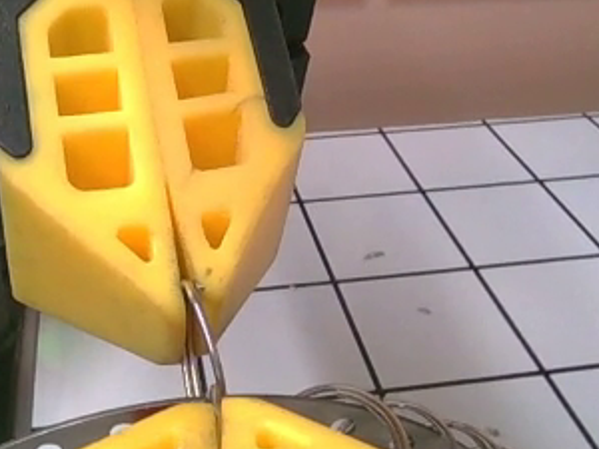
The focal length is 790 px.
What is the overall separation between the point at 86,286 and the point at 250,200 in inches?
1.12

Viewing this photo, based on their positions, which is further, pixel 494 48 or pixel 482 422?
pixel 494 48

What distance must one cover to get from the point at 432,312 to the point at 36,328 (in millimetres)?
254

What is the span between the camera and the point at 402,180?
66.4 centimetres

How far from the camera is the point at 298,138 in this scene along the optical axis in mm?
131

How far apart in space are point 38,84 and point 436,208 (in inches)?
20.98

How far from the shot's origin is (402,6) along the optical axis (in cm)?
75.1

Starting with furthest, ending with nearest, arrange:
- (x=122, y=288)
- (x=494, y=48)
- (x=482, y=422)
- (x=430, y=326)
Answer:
(x=494, y=48) → (x=430, y=326) → (x=482, y=422) → (x=122, y=288)

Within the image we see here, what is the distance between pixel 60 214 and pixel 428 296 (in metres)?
0.451

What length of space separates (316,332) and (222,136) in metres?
0.387

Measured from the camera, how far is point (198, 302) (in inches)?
4.47

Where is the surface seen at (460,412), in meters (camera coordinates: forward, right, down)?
(0.464, 0.088, 0.104)

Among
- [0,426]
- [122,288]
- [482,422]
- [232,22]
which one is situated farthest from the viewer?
[482,422]

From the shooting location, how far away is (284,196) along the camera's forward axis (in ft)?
0.433

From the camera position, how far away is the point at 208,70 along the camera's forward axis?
0.435 ft

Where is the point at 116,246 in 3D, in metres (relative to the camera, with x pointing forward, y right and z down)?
(0.114, -0.027, 0.003)

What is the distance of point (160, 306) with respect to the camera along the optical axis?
11.3cm

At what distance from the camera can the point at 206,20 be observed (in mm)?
137

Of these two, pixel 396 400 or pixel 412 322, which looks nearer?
pixel 396 400

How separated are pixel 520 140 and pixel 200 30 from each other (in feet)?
2.059

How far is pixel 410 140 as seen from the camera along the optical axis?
71.9 centimetres

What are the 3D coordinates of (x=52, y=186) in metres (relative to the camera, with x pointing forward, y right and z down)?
(0.114, -0.037, -0.006)

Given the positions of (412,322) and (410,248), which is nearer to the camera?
(412,322)
